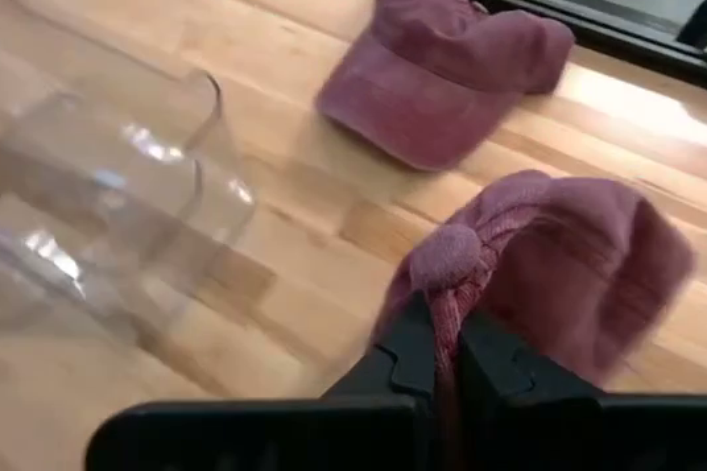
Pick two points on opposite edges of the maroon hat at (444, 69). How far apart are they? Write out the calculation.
True span ~ 14.1 cm
Endpoints: (369, 25), (509, 108)
Span in pixels = sqrt((509 - 369)**2 + (108 - 25)**2) = 163 px
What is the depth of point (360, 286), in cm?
30.8
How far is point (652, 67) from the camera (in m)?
0.40
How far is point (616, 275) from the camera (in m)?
0.14
